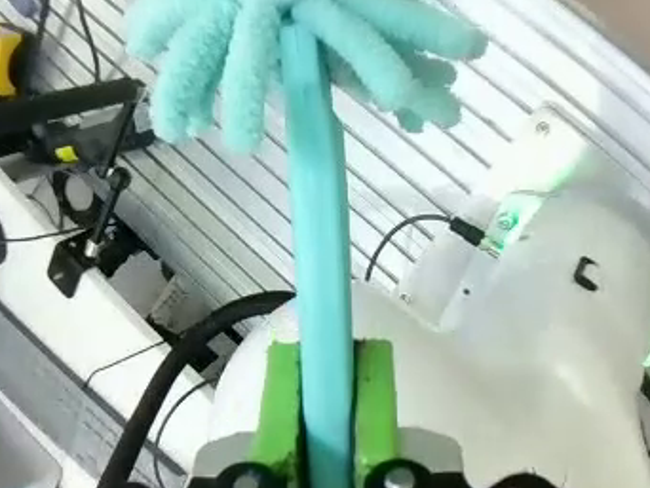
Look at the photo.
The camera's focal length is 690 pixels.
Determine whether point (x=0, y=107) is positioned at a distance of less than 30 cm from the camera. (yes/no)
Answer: no
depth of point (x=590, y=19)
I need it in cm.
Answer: 49.0 cm
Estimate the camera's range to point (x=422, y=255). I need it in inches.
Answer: 24.1 in
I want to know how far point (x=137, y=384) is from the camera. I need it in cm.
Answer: 72.9 cm
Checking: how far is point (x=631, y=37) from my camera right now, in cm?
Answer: 36.1 cm
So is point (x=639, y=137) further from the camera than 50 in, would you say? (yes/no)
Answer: no
